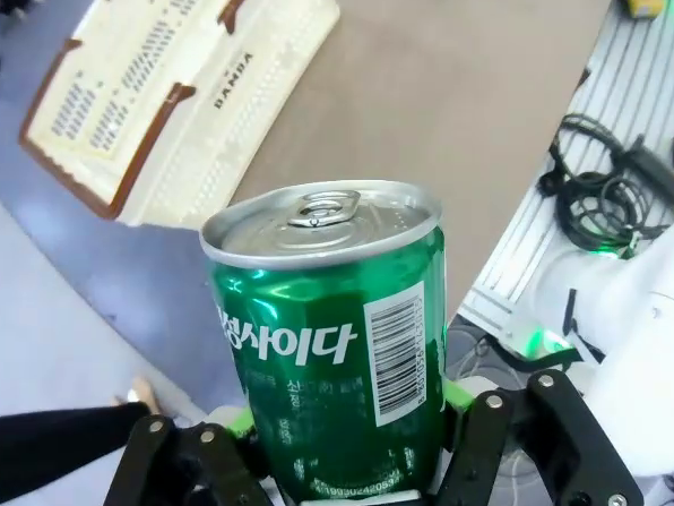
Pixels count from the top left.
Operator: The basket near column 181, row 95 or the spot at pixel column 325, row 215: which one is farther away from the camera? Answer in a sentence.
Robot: Of the basket near column 181, row 95 and the spot at pixel column 325, row 215, the camera is farther from the basket near column 181, row 95.
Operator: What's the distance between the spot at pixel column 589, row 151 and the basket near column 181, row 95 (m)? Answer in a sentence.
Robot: The distance of the spot at pixel column 589, row 151 from the basket near column 181, row 95 is about 0.603 m.
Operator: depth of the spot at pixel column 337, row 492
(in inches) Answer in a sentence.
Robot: The camera is separated from the spot at pixel column 337, row 492 by 3.7 in.
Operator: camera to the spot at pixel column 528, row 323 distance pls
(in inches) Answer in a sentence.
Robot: Measured from the camera, the spot at pixel column 528, row 323 is 22.8 in away.
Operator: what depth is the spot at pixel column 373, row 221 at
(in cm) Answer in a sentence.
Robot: The z-distance from the camera to the spot at pixel column 373, row 221 is 9.6 cm.
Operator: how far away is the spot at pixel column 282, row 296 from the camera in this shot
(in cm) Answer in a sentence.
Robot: Seen from the camera, the spot at pixel column 282, row 296 lies at a depth of 8.2 cm.
